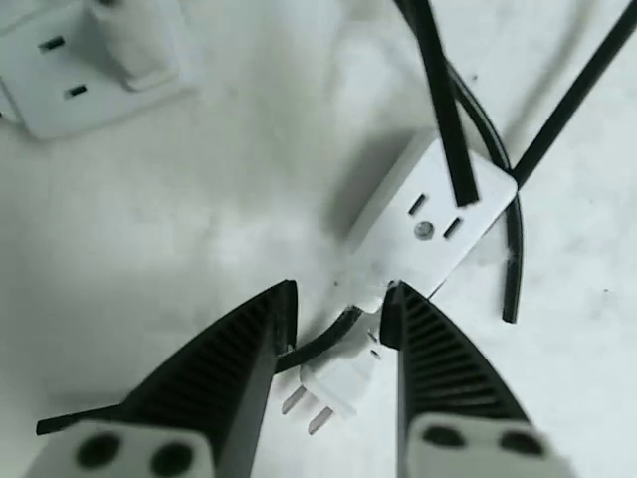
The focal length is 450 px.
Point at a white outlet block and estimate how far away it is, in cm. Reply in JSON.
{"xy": [410, 236], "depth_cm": 14.0}
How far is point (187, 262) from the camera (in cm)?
15.5
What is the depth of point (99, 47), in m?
0.133
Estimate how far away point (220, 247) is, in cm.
15.4
